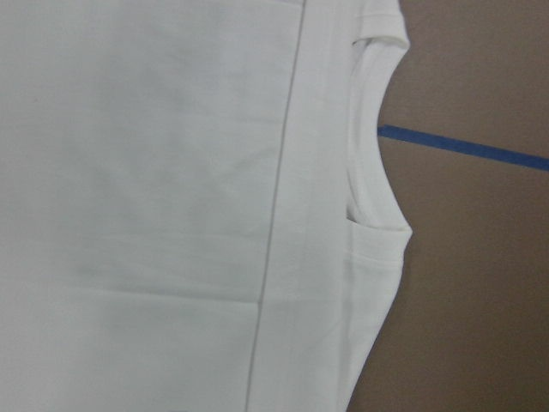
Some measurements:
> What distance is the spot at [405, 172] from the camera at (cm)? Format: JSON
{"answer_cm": 28.6}
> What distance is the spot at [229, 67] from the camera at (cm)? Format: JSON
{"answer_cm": 29.0}
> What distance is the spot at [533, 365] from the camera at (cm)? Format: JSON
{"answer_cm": 26.6}
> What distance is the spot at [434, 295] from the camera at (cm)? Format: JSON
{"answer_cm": 26.9}
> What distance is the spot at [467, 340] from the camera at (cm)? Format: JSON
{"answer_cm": 26.5}
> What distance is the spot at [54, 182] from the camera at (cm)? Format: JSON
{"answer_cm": 26.3}
